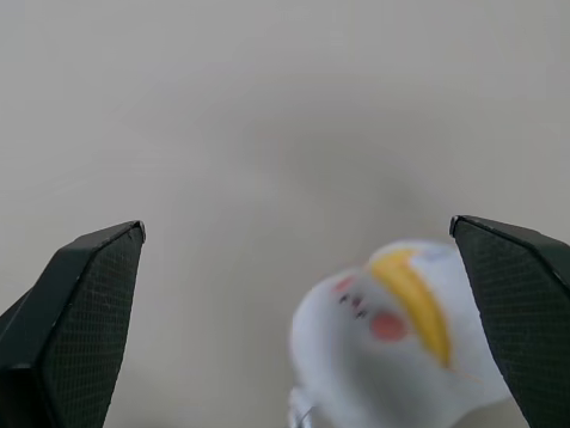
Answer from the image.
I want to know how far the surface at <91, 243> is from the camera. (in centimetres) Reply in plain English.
8.2 centimetres from the camera.
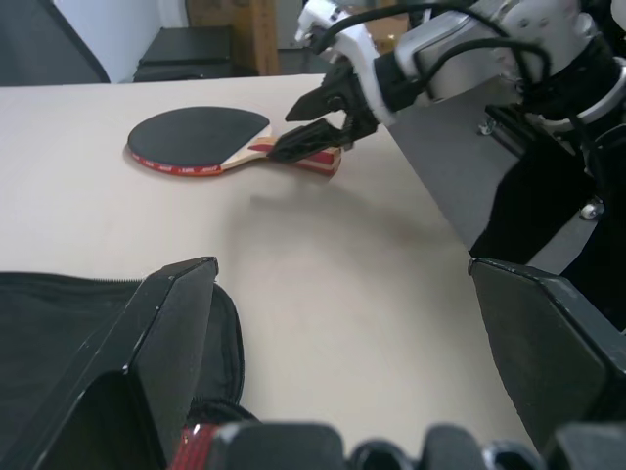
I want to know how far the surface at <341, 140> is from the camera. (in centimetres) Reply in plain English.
33.9 centimetres from the camera.
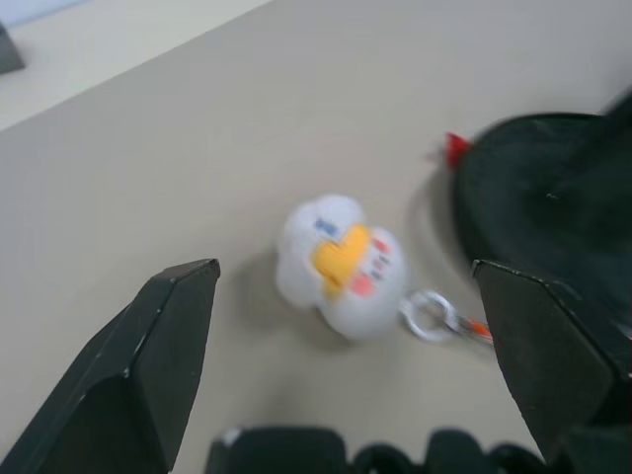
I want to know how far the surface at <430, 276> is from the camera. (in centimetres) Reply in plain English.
20.2 centimetres from the camera.
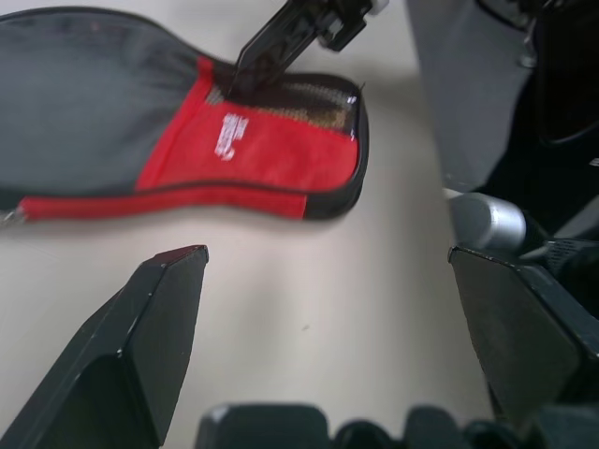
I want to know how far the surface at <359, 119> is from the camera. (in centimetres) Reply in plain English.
23.3 centimetres from the camera.
